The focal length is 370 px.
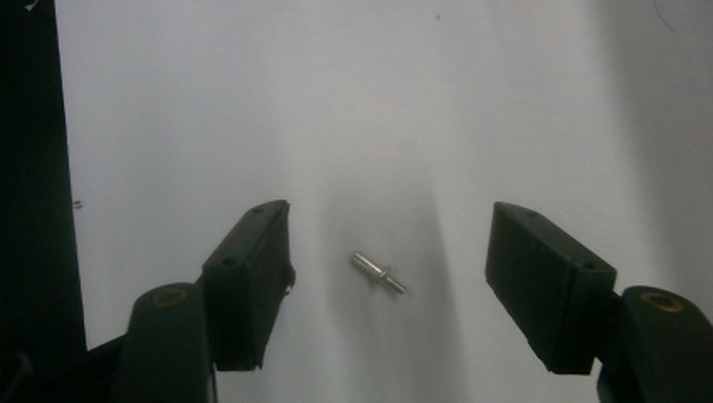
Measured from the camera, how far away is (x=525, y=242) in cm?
8.1

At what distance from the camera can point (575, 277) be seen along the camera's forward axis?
0.066 metres

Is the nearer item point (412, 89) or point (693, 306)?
point (693, 306)

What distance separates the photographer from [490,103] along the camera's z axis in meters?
0.140

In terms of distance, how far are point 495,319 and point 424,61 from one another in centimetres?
10.0

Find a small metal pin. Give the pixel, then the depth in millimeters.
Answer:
(377, 272), 131 millimeters

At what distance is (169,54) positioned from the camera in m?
0.138

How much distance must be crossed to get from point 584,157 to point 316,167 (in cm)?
10.2

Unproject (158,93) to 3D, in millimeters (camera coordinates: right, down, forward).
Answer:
(-74, -41, 137)

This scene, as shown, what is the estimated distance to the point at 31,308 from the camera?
0.403 feet

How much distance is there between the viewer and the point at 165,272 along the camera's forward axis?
0.130 m

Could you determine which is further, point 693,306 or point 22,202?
point 22,202

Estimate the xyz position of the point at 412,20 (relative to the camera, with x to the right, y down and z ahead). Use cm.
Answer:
(2.2, -7.1, 14.2)

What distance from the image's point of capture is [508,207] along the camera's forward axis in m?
0.093

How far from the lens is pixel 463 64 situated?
0.463ft

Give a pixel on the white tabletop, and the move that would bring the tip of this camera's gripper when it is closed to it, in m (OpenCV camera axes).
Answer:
(379, 101), offset (0.000, -0.044, 0.026)

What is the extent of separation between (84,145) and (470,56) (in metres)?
0.149

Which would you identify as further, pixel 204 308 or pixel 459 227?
pixel 459 227

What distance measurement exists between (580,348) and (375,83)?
0.352 feet
